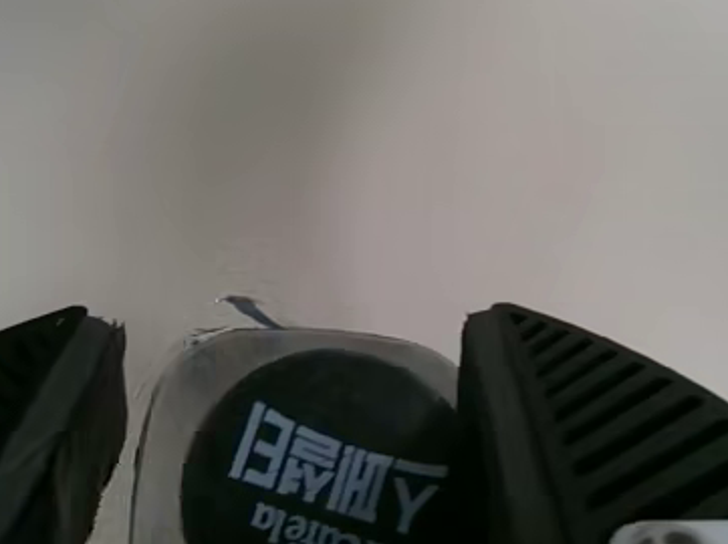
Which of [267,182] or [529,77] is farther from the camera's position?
[529,77]

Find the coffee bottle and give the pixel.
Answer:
[327, 502]

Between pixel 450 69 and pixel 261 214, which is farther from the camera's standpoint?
pixel 450 69

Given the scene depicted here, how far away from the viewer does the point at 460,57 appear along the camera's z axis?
0.310 metres

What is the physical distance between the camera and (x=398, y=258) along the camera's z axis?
282mm

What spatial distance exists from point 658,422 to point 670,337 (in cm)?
21.1

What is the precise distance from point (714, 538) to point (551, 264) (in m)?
0.226

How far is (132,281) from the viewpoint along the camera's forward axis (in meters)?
0.265

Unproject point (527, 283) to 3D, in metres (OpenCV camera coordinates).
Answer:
(0.059, 0.004, 0.287)

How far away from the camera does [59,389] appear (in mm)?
100

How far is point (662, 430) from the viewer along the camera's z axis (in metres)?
0.092

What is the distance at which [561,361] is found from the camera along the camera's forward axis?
0.107 m

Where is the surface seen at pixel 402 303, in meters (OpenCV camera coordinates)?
(0.013, 0.011, 0.278)

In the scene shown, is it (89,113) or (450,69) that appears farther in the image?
(450,69)

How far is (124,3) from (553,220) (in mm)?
182

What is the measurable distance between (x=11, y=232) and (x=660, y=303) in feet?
0.762

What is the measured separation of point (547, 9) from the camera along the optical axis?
1.059 feet

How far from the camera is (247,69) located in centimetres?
29.4
